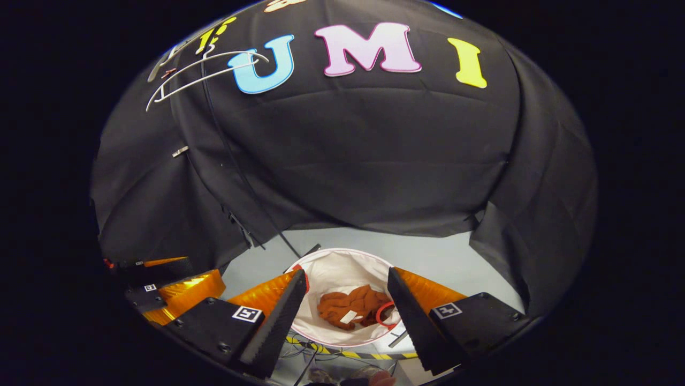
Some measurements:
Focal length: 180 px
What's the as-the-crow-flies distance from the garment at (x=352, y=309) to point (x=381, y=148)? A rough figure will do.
26 inches
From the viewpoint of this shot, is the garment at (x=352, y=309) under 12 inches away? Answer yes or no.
no
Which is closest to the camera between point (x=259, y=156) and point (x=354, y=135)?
point (x=354, y=135)
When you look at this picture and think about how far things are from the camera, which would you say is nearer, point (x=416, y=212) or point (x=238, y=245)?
point (x=416, y=212)
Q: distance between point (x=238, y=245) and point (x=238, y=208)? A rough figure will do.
18 inches
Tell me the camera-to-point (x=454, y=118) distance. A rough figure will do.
19 inches
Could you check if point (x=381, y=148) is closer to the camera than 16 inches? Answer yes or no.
no
